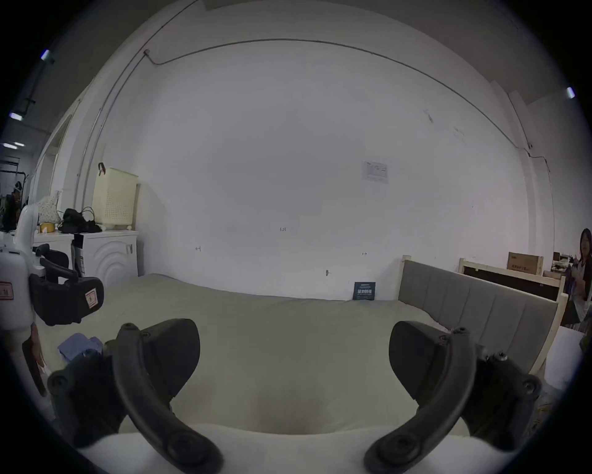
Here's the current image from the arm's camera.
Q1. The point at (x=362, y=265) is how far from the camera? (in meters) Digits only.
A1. 1.211

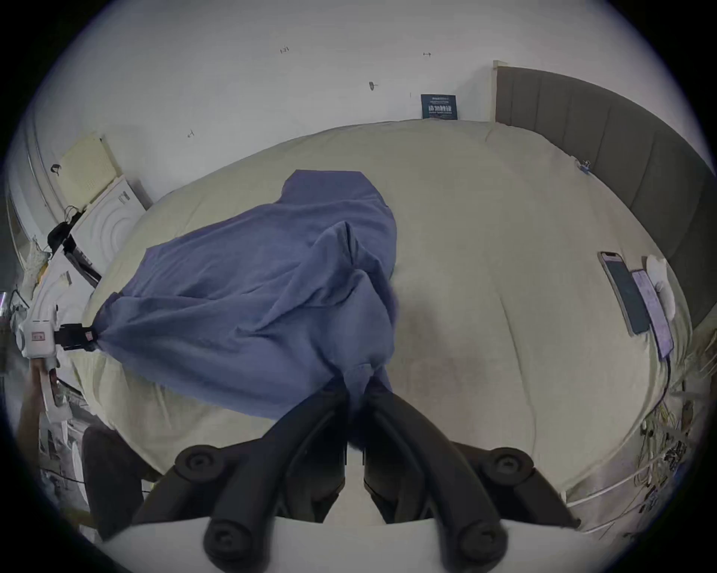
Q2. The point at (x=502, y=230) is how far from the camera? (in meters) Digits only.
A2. 0.232

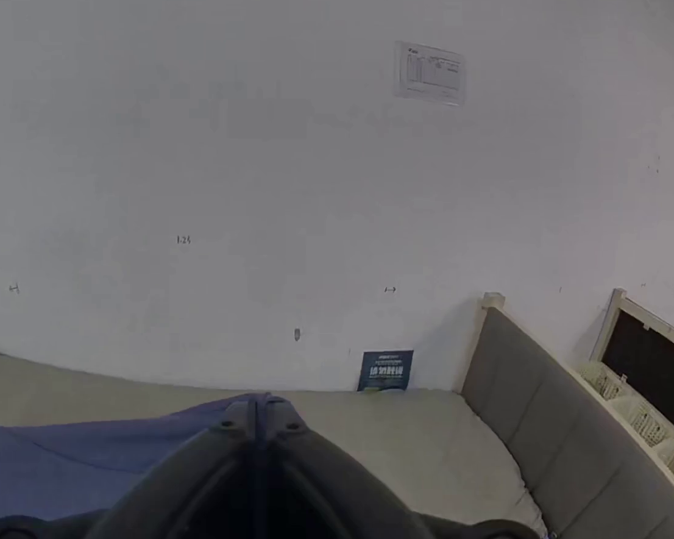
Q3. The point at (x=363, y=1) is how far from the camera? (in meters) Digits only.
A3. 0.766

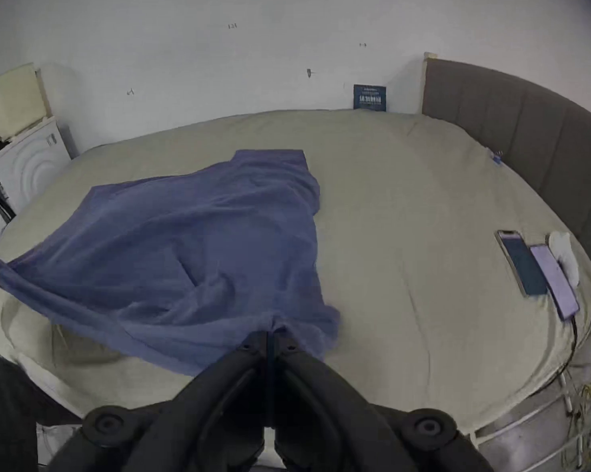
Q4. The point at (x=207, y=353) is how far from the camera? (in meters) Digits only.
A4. 0.166

